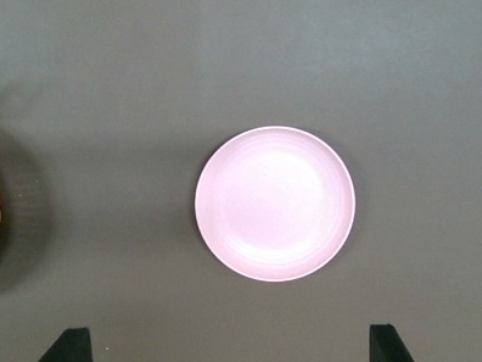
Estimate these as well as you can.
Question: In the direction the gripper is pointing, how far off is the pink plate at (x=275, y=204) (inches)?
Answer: ~16.8 inches

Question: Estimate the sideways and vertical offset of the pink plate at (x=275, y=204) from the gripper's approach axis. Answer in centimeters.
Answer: Right: 3.2 centimeters / down: 4.2 centimeters

